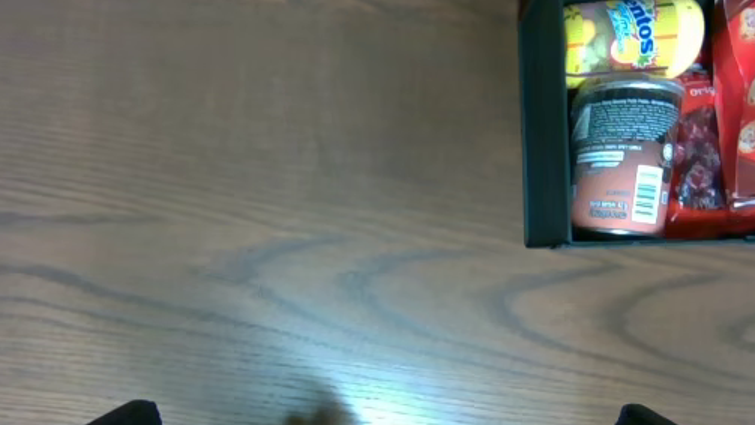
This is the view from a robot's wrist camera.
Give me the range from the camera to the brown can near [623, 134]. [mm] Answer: 315 mm or so.
